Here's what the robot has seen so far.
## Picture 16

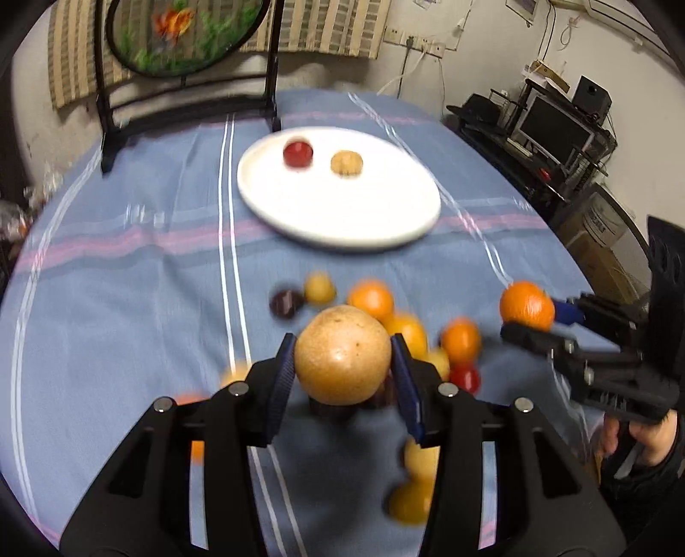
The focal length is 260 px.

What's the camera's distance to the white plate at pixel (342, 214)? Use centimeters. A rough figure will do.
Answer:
approximately 30 cm
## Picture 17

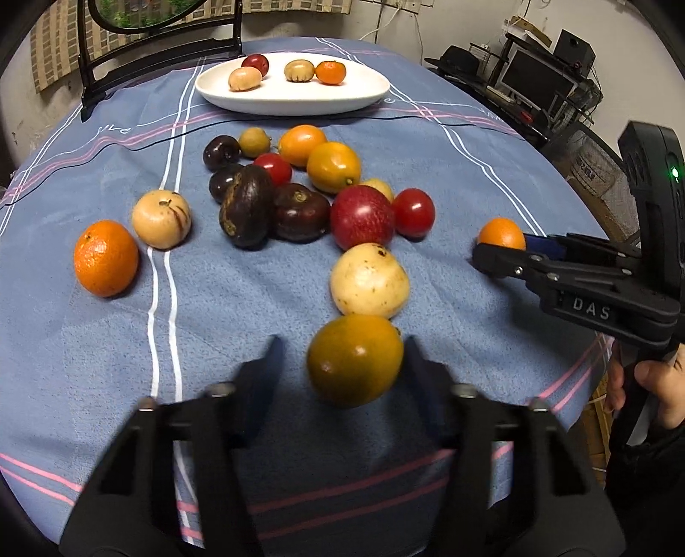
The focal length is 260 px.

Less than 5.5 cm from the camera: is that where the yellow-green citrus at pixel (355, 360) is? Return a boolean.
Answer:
false
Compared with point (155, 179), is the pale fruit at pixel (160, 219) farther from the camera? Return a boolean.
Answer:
false
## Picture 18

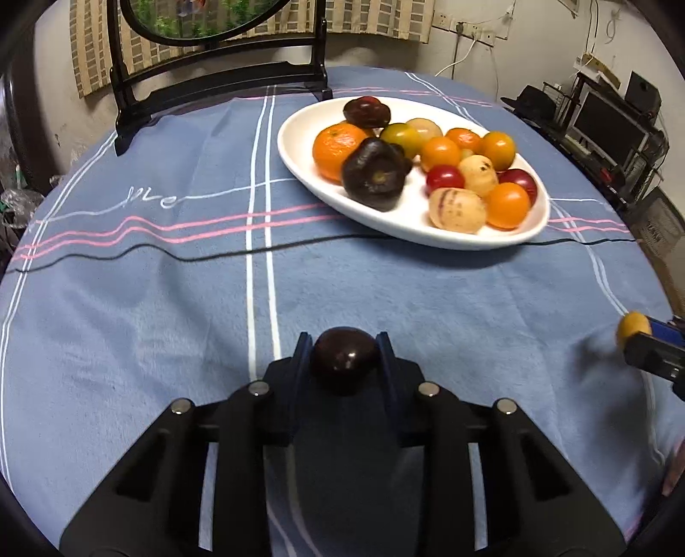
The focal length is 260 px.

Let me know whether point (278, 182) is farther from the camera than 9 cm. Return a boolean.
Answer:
true
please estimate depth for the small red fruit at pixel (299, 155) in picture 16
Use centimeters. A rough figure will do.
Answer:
approximately 32 cm
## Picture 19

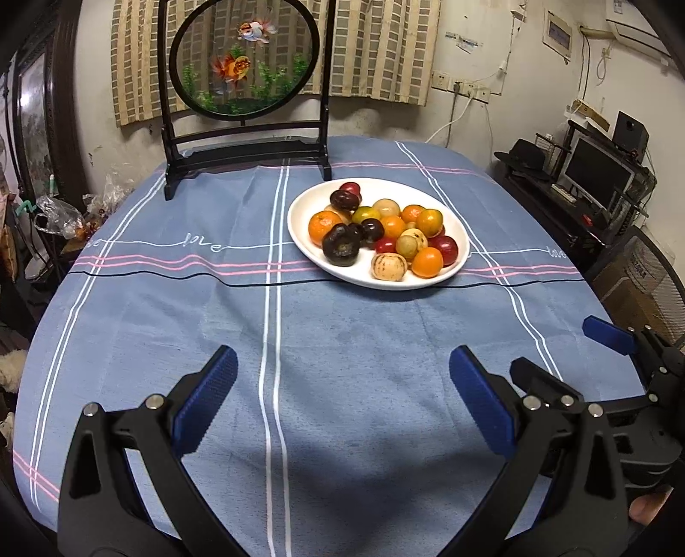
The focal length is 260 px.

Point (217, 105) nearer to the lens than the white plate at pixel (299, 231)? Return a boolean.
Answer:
false
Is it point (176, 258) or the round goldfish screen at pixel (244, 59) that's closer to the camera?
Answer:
point (176, 258)
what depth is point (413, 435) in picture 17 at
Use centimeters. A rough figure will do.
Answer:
approximately 10 cm
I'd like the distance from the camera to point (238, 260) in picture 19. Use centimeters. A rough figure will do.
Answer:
approximately 32 cm
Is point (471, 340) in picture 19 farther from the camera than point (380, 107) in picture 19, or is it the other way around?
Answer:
point (380, 107) in picture 19
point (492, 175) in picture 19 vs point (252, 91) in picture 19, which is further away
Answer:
point (492, 175) in picture 19
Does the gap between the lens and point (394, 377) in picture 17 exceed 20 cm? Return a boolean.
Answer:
false
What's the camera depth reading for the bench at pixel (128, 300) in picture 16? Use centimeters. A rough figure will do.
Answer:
approximately 18 cm
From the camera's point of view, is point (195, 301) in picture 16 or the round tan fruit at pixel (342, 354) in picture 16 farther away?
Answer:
point (195, 301) in picture 16
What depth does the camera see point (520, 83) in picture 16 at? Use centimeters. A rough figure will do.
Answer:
approximately 105 cm
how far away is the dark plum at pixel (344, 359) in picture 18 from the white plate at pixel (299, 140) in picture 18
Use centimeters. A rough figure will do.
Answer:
approximately 19 cm
